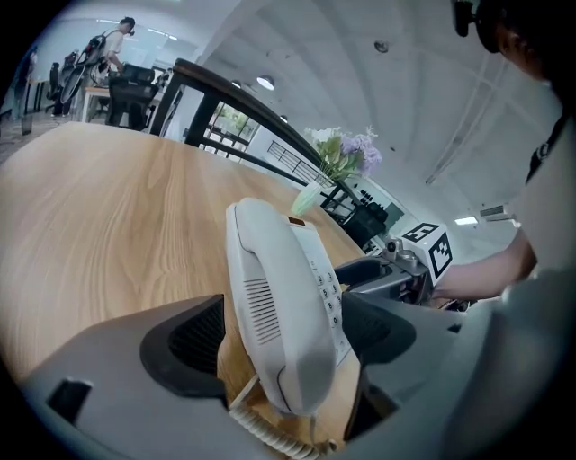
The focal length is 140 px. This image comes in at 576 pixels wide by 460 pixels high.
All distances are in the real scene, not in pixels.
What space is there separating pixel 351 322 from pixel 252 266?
9.0 cm

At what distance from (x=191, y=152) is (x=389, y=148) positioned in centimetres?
601.6

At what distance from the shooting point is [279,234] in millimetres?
112

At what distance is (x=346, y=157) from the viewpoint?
306mm

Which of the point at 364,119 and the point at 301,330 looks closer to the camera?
the point at 301,330

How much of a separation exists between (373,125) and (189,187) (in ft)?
18.925

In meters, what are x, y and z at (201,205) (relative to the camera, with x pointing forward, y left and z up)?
(0.211, 0.147, 0.043)

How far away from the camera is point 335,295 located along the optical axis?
17.7cm

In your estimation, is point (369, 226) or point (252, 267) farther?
point (369, 226)

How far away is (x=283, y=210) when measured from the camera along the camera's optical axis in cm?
41.0

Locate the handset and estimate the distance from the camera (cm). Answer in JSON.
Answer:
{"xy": [279, 305], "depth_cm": 8.4}

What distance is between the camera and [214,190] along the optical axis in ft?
0.889

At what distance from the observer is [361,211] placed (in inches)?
80.16

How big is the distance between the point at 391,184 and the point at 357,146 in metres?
6.334

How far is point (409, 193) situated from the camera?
4.084 meters

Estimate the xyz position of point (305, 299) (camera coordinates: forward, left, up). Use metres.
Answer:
(0.086, -0.013, -0.047)

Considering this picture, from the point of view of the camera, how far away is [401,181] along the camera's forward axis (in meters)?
4.170

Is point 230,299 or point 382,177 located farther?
point 382,177

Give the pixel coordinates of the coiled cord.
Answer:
(270, 433)
